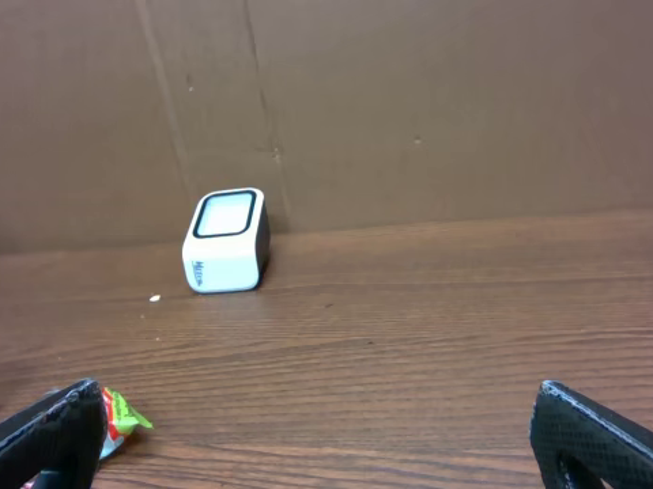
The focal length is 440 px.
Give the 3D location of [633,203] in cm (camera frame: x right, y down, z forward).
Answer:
(39.6, -5.4, 57.4)

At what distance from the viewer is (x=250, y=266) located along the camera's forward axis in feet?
1.67

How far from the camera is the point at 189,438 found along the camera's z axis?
0.33 meters

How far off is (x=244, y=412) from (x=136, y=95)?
47.1 centimetres

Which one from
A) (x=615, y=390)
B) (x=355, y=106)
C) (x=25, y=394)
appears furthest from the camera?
(x=355, y=106)

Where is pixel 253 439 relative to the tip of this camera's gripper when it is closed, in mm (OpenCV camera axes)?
(-51, 110, 229)

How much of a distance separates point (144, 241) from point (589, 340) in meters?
0.62

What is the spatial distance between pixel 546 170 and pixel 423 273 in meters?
0.23

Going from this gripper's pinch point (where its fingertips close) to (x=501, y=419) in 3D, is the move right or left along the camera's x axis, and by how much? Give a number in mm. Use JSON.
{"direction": "right", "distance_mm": 126}

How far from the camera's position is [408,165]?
59.5 cm

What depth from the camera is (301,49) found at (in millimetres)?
551

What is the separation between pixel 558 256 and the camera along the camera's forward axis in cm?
50.0

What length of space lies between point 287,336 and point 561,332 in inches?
9.68

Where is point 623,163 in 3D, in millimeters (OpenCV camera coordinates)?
(371, -101, 555)

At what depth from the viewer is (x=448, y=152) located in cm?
58.0

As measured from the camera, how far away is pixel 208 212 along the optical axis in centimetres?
54.9

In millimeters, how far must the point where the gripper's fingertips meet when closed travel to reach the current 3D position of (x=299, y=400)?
275

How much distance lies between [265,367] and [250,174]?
1.060ft

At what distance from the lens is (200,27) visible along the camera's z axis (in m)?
0.56

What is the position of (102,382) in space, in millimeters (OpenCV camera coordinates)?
(-209, 129, 405)

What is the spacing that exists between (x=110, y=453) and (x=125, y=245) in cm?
44.7

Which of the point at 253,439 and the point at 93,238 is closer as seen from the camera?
the point at 253,439

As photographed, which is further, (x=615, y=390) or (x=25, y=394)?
(x=25, y=394)

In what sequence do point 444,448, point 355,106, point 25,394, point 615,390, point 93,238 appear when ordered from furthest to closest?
point 93,238 > point 355,106 > point 25,394 > point 615,390 > point 444,448

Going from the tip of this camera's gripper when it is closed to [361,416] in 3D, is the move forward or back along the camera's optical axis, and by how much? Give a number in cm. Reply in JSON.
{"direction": "forward", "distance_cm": 23.6}

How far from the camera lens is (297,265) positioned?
56.5cm

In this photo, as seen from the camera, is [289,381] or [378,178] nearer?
[289,381]
